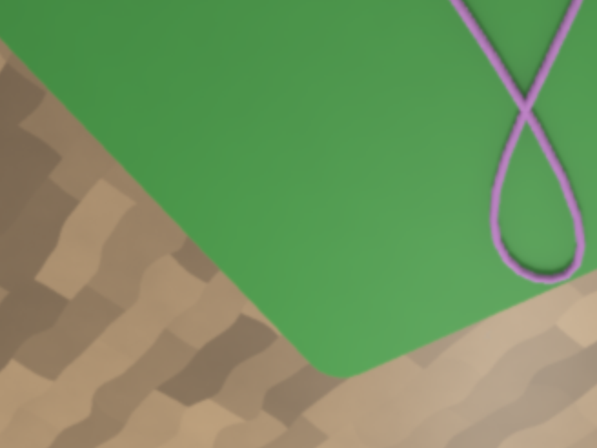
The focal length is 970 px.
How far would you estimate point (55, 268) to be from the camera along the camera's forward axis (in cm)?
42.8

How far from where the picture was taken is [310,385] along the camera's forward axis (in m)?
0.440

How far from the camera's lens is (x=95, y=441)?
490 millimetres

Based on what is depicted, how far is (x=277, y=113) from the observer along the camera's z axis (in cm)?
36.0

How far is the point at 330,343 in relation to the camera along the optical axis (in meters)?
0.423
